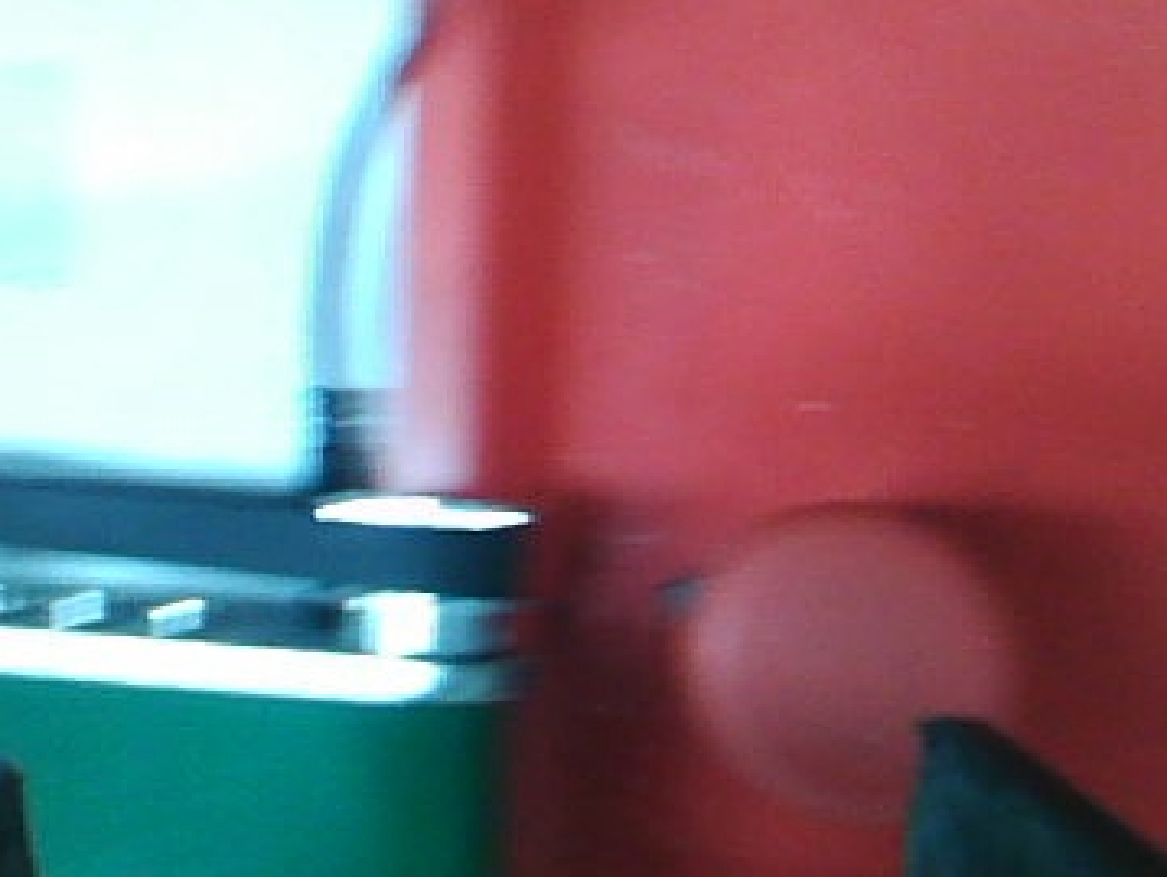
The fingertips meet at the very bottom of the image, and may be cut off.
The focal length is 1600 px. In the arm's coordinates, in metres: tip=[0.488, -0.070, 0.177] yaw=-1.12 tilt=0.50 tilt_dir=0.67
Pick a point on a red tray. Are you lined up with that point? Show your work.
Red tray: pixel (989, 109)
Going straight down, the gripper lands at: (599, 736)
Offset right in the image ≈ 0.066 m
Offset up in the image ≈ 0.098 m
Image right, in the arm's axes = (cos(yaw), sin(yaw)) = (cos(-1.12), sin(-1.12)) = (0.436, -0.900)
Image up, in the arm's axes = (-sin(yaw), cos(yaw)) = (0.900, 0.436)
Move = offset right × image right + offset up × image up = 0.066 × (0.436, -0.900) + 0.098 × (0.900, 0.436) = (0.117, -0.017) m
Goal = tip + move = (0.488, -0.070) + (0.117, -0.017) = (0.605, -0.087) m
Distance to move = √(0.117² + (-0.017)²) = 0.118 m
Lined up (within 0.02 m)? 0.118 ≥ 0.02, so no
